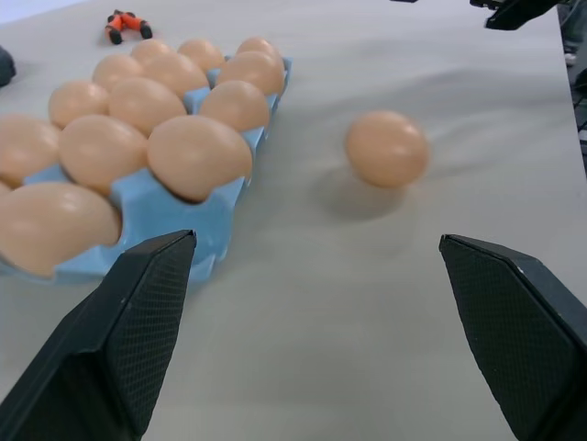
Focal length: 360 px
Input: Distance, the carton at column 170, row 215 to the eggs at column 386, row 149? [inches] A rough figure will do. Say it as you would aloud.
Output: four inches
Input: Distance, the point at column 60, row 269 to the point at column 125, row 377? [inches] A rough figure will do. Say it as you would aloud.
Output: three inches
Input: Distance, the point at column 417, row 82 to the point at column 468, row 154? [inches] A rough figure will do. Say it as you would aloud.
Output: four inches
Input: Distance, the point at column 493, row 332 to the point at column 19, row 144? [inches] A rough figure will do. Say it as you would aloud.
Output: eight inches
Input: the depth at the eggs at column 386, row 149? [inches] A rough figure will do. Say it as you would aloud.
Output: seven inches
